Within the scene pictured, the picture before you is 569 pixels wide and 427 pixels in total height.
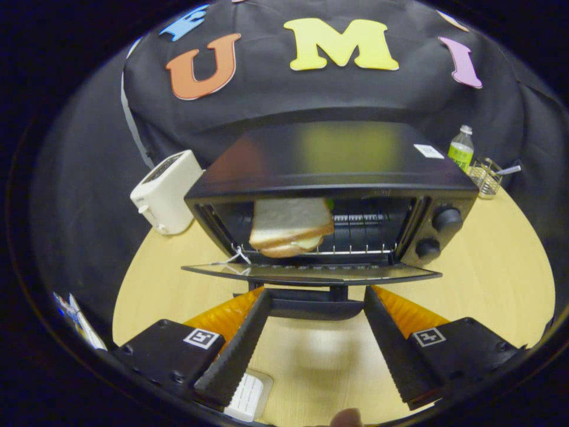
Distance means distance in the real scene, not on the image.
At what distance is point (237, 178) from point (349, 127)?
20.7 cm

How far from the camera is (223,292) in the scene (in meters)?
0.288

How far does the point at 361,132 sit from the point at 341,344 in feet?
1.140

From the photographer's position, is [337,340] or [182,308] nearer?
[337,340]

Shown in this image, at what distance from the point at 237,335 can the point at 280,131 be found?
333 millimetres

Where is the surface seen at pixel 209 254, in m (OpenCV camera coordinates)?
(-0.158, 0.093, 0.366)

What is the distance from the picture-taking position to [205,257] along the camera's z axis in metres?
0.362

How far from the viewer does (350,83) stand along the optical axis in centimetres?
43.9

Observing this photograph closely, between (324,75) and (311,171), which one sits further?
(324,75)

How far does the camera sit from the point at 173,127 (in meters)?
0.609

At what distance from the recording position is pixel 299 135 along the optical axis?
27.0 cm

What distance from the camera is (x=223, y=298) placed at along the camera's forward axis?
0.917 feet

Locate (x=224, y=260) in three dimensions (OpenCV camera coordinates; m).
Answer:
(-0.116, 0.100, 0.343)

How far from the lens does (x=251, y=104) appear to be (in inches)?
21.20

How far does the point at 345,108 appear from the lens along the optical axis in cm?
50.1

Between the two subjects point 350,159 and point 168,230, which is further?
point 168,230

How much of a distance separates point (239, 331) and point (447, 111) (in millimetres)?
833
